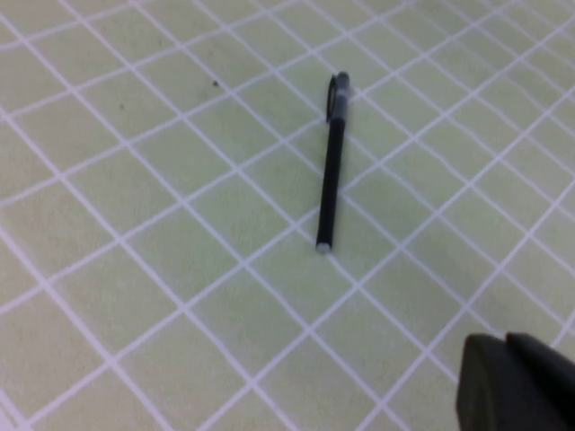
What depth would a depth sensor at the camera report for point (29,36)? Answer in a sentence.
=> Looking through the camera, point (29,36) is about 12.7 inches away.
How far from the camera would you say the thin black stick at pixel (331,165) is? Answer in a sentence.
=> The thin black stick at pixel (331,165) appears at a camera distance of 12.9 inches.
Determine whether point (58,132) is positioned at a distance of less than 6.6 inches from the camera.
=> no
